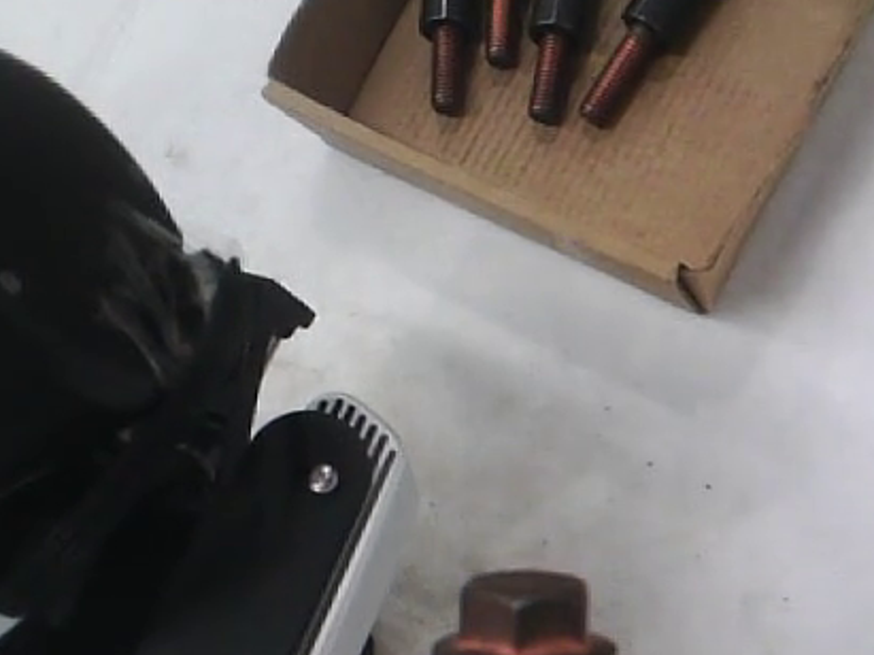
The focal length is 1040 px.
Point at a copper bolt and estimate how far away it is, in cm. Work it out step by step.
Location: (615, 86)
Edge pixels: (591, 123), (650, 32)
Apparent size = sqrt((650 - 591)^2 + (123 - 32)^2) = 108 px
Actual size ≈ 3.2 cm
Depth = focal length * actual size / apparent size = 1040 * 3.2 / 108 = 30.8 cm
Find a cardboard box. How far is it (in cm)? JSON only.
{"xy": [653, 198], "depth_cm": 32.2}
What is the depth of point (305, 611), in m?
0.177
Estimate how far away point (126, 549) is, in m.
0.200
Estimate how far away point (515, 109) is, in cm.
34.2
